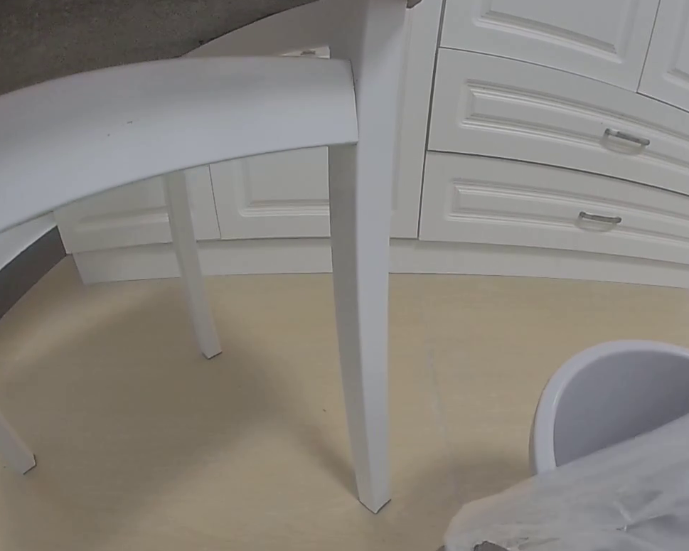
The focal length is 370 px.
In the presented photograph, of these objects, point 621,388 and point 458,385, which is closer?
point 621,388

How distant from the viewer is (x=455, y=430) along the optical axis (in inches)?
16.82

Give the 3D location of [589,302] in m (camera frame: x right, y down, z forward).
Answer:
(0.524, 0.040, 0.684)

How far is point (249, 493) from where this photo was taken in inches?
14.82

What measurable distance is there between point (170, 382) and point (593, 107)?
871 millimetres

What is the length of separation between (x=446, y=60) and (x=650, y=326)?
668mm

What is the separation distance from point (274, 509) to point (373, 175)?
351 millimetres

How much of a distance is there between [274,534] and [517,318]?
549 mm

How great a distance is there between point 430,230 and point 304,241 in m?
0.258

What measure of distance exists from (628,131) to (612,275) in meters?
0.361

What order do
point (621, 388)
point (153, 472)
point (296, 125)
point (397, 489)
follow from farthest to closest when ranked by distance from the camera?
point (153, 472) > point (397, 489) > point (621, 388) > point (296, 125)

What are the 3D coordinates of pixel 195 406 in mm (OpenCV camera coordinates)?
(-217, 171, 506)

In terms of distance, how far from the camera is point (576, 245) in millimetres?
726

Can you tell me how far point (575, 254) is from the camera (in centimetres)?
74.6

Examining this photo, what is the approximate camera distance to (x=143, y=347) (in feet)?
2.085

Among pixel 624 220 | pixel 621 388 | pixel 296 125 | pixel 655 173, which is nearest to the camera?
pixel 296 125

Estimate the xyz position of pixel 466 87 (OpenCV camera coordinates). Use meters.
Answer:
(0.192, -0.339, 0.611)

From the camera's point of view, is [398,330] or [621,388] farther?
[398,330]

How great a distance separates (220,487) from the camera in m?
0.387

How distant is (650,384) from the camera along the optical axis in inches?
7.48

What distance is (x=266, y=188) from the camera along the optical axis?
2.419ft

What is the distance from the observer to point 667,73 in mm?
525

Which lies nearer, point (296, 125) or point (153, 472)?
point (296, 125)
